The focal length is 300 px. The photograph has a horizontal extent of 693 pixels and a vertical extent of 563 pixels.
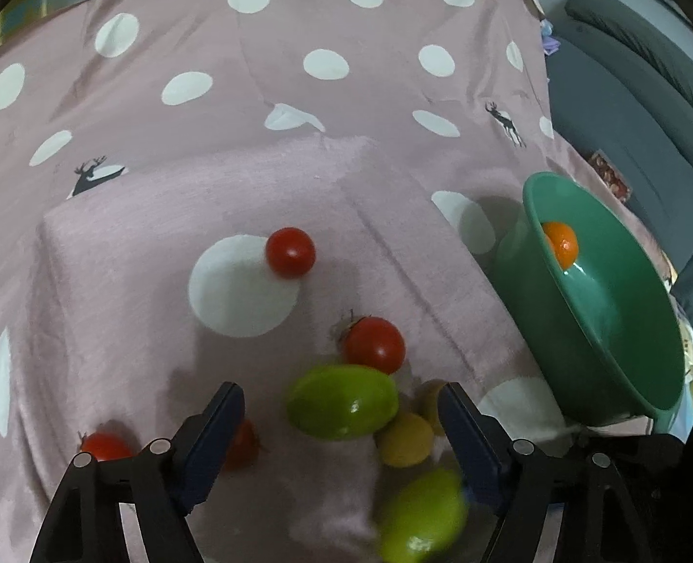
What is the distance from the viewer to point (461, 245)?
0.178 meters

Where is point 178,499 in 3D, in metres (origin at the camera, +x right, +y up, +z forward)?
(-0.042, -0.053, 0.051)

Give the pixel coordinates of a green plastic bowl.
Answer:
[636, 357]

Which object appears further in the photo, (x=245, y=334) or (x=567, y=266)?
(x=567, y=266)

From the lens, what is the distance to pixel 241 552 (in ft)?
0.296

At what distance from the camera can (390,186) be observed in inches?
8.15

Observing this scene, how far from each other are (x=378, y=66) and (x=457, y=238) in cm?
37.6

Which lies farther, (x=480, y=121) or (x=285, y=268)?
(x=480, y=121)

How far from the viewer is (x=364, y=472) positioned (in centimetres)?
12.5

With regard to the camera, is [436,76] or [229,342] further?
[436,76]

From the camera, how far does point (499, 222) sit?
10.15 inches

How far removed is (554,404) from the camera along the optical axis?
12.9 cm

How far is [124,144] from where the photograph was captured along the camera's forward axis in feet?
0.736

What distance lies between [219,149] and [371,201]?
12.0cm

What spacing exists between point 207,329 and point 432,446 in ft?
0.437

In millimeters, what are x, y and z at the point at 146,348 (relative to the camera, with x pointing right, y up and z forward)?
(-111, -35, 136)

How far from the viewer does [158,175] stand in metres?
0.171

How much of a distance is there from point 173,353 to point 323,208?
13.5cm

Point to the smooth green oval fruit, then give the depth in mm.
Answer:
(342, 401), 115 mm
